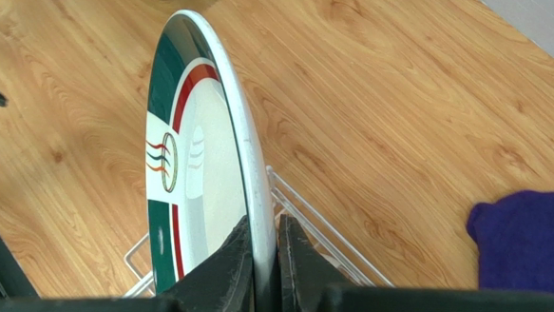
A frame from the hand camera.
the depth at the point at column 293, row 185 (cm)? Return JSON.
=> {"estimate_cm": 51.5}
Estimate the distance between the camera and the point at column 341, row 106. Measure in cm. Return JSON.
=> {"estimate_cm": 54.8}
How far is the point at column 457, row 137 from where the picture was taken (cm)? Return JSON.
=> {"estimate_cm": 52.8}
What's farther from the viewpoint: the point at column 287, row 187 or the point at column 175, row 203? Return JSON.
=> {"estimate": "point at column 287, row 187"}
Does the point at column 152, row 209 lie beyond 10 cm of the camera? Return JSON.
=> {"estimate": true}
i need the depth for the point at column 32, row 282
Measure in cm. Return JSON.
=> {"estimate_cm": 48.6}
